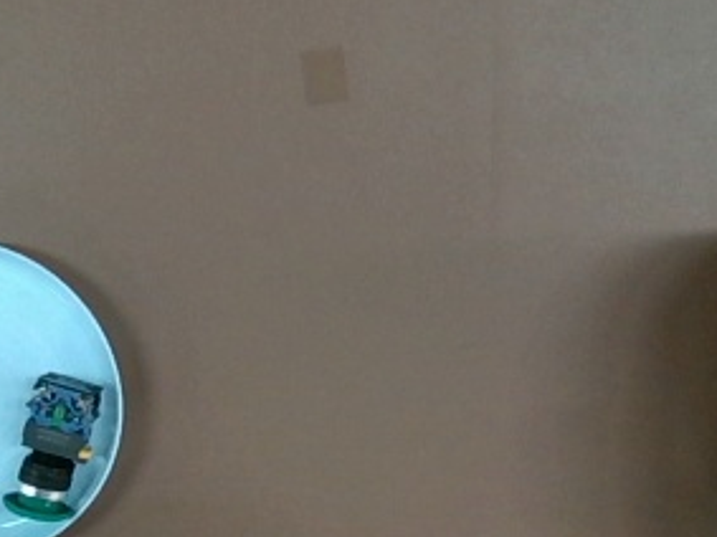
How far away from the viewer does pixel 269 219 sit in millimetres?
556

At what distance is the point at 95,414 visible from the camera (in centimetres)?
54.2

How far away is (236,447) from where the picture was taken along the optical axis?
22.21 inches

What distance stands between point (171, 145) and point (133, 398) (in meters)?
0.146

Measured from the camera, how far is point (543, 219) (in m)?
0.562

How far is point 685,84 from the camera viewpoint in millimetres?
560

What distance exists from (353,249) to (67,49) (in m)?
0.192

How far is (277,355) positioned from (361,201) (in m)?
0.100

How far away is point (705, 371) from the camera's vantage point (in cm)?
57.0

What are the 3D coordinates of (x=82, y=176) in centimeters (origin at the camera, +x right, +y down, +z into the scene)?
(-15.4, -5.1, 55.2)

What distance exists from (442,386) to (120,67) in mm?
253

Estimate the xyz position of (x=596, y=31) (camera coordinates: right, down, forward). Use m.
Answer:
(0.130, -0.128, 0.556)

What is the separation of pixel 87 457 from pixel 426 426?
7.63 inches

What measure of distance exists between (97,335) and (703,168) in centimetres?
35.2

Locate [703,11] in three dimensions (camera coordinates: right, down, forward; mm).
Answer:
(189, -140, 558)

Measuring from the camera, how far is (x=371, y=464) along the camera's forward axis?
0.567 m

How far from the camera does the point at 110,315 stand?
1.828 ft

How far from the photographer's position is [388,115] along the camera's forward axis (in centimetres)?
55.5
